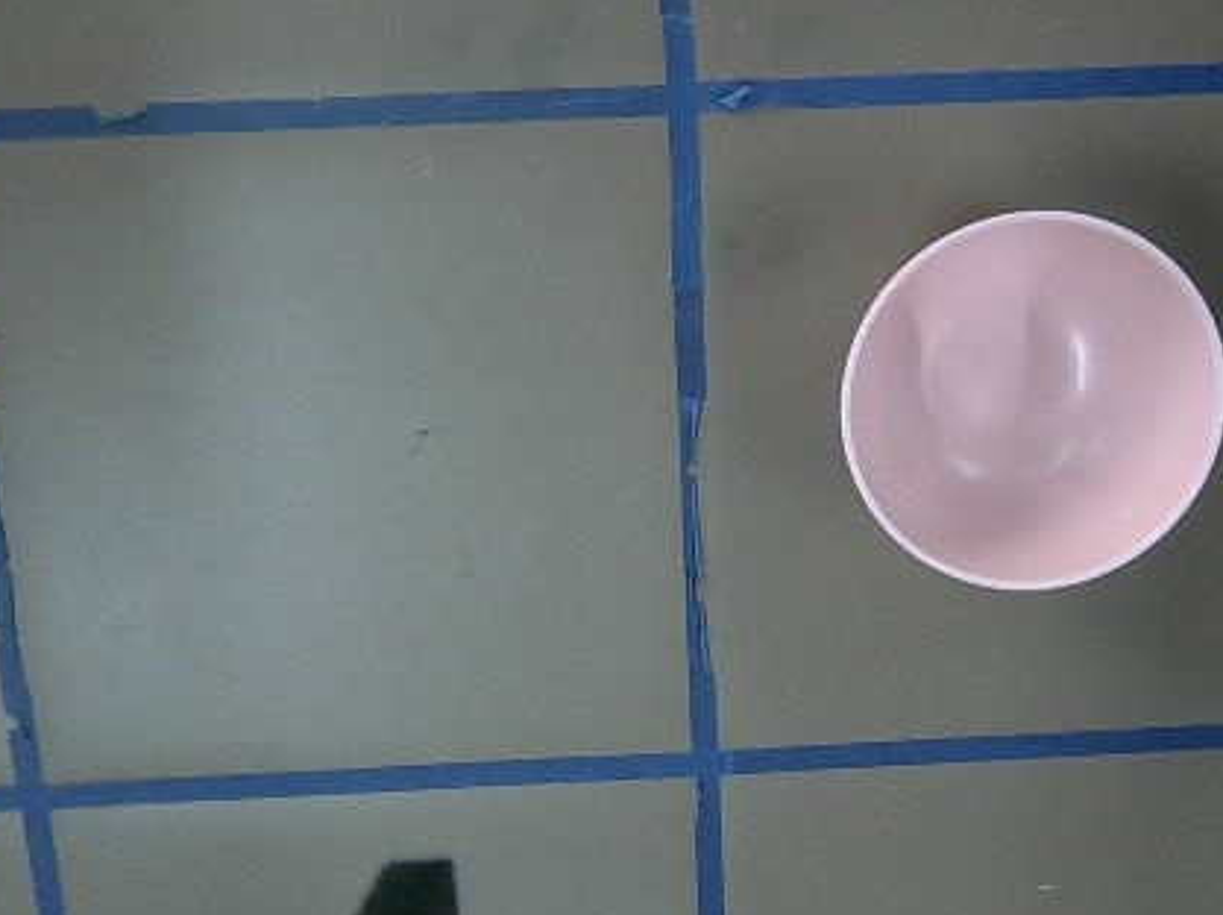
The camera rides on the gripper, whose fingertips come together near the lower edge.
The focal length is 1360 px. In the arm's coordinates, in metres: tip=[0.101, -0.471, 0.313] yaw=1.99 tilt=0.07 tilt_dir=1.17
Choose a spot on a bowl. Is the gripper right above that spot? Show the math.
Bowl: at (1033, 382)
Going straight down, the gripper lands at: (763, 425)
Offset right in the image: about 0.093 m
Offset up in the image: about 0.012 m
Image right, in the arm's axes = (cos(yaw), sin(yaw)) = (cos(1.99), sin(1.99)) = (-0.407, 0.913)
Image up, in the arm's axes = (-sin(yaw), cos(yaw)) = (-0.913, -0.407)
Move = offset right * image right + offset up * image up = 0.093 * (-0.407, 0.913) + 0.012 * (-0.913, -0.407) = (-0.049, 0.080) m
New position = tip + move = (0.101, -0.471) + (-0.049, 0.080) = (0.052, -0.391) m
Distance to move = sqrt((-0.049)^2 + 0.080^2) = 0.094 m
Lined up (within 0.02 m)? 0.094 >= 0.02, so no
